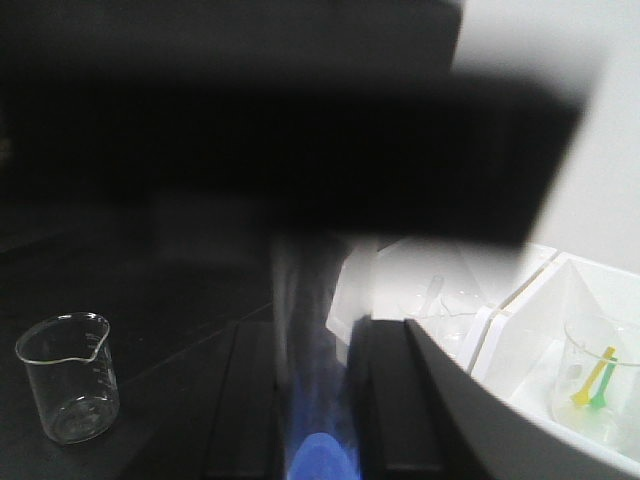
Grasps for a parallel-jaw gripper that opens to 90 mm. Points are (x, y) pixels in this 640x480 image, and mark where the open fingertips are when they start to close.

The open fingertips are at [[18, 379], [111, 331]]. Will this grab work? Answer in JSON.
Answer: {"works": true}

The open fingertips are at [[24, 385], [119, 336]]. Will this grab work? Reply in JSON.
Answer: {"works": true}

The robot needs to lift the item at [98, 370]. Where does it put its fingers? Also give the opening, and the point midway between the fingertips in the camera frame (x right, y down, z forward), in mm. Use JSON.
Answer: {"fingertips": [[14, 376], [120, 342]], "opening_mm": 90, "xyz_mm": [-234, 124, 465]}

